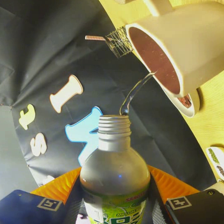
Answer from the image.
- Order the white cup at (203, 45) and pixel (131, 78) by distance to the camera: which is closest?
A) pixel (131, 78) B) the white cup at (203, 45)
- B)
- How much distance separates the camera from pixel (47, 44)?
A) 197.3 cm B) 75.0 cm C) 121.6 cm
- B)
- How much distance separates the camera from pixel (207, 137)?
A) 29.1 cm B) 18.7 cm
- A)
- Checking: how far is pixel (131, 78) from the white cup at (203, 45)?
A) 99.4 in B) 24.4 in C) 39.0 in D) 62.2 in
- B)
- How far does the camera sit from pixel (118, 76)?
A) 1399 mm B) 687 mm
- B)
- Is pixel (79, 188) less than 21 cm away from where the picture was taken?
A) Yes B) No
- A)
